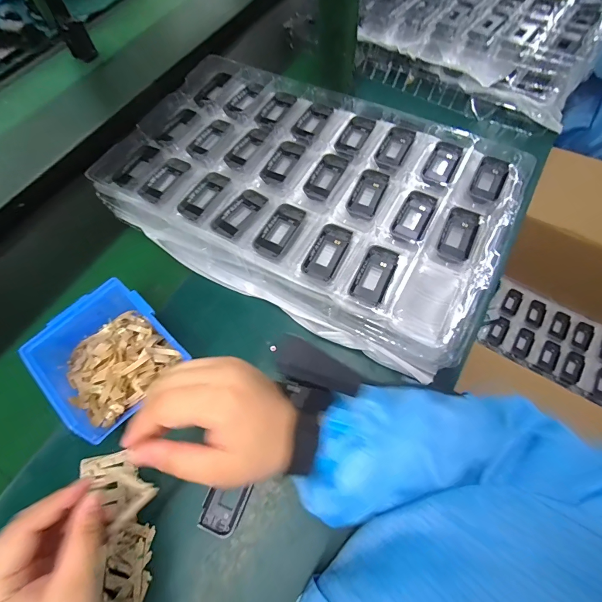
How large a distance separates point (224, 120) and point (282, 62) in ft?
1.14

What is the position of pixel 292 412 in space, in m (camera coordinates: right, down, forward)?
(-0.006, 0.082, 0.248)

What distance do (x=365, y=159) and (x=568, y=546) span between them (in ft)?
1.38

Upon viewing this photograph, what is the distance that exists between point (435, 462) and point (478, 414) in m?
0.06

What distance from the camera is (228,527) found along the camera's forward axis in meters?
0.33

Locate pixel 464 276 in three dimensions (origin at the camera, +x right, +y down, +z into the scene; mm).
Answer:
(183, -27, 381)

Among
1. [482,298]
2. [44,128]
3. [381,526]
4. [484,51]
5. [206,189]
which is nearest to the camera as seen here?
[381,526]

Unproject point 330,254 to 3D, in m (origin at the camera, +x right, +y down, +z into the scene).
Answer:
(0.033, -0.054, 0.392)

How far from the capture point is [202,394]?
221 mm

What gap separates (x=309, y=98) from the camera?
1.669 ft

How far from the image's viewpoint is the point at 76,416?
33.0cm

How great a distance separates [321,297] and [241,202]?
0.524 feet

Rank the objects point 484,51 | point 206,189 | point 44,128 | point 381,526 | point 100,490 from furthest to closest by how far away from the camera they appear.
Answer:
point 44,128, point 484,51, point 206,189, point 100,490, point 381,526

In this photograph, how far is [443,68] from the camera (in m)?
0.56

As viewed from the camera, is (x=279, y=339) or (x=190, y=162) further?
(x=190, y=162)

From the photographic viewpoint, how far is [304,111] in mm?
484

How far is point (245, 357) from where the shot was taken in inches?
15.98

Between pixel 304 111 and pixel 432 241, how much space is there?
0.27 metres

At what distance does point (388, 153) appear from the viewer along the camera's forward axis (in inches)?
17.82

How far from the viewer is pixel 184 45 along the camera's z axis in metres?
0.82

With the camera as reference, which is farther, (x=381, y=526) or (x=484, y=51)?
(x=484, y=51)

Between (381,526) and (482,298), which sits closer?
(381,526)

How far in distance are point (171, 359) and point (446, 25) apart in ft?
2.18
